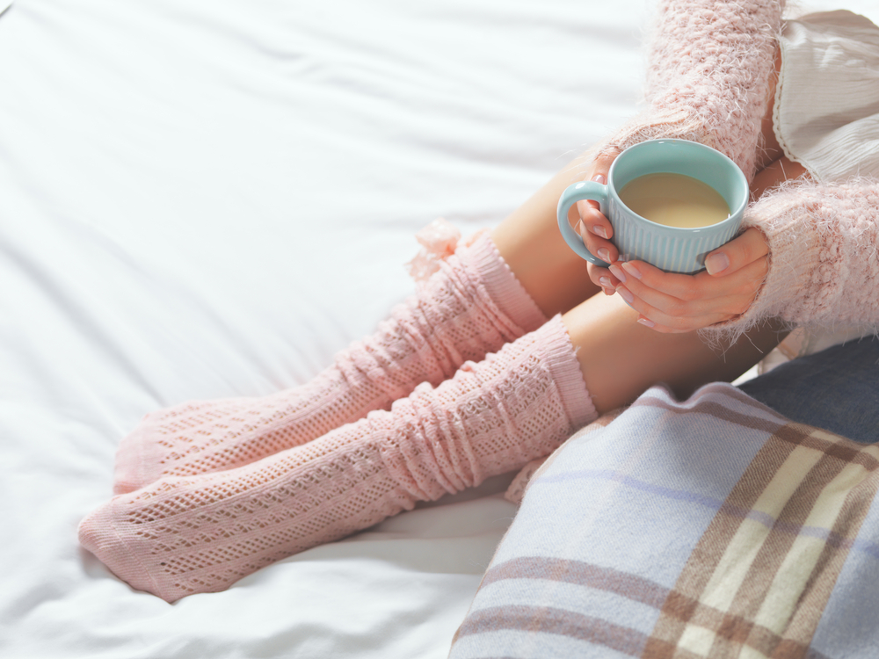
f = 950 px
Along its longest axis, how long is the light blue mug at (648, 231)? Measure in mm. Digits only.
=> 118
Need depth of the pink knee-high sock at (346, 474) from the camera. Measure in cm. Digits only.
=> 73.3
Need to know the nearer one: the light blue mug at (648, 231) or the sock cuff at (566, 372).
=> light blue mug
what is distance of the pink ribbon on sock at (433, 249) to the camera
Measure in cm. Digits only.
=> 84.7
